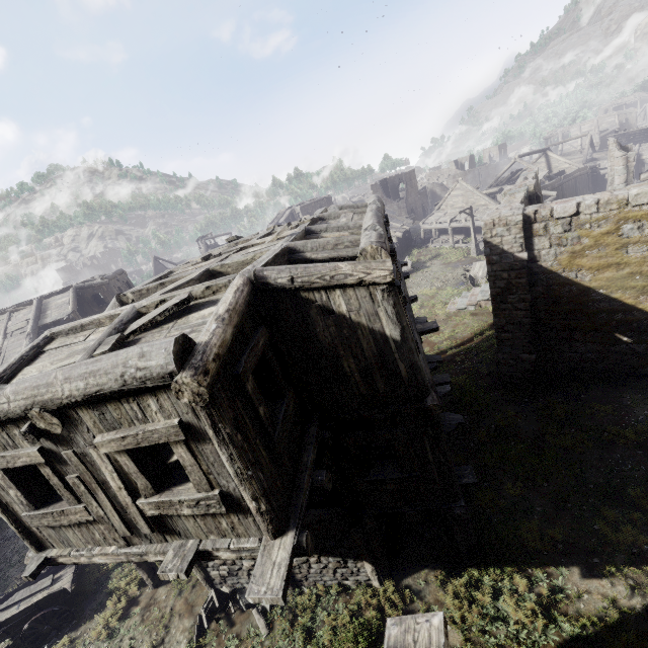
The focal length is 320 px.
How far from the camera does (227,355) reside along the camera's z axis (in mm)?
4211

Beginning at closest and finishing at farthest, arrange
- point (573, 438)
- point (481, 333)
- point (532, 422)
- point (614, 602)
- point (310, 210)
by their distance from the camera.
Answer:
1. point (614, 602)
2. point (573, 438)
3. point (532, 422)
4. point (481, 333)
5. point (310, 210)

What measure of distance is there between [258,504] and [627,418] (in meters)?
12.5

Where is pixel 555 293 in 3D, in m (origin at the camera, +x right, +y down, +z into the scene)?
(8.42, -1.12, 11.79)

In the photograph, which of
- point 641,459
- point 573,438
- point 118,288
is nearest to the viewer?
point 641,459

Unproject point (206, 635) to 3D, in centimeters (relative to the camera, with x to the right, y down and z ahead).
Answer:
(-303, 800, 832)

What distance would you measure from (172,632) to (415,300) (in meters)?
11.6

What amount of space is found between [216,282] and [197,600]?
379 inches

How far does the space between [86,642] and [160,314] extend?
1091cm

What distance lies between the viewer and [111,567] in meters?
11.6

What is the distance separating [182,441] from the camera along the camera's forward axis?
399cm

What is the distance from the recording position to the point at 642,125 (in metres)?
59.6

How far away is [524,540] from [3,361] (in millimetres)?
28669

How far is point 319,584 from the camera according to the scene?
8430 millimetres

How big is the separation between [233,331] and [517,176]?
51.5 m

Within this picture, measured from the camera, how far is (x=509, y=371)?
13969 mm

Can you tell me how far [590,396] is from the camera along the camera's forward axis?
12039 millimetres

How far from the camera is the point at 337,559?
311 inches

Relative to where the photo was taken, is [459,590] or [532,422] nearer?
[459,590]

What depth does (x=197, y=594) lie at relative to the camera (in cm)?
949

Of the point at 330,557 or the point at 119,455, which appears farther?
the point at 330,557

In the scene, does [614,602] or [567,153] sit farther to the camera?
[567,153]

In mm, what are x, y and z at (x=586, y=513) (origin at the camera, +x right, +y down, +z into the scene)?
(6652, 4807, 8203)
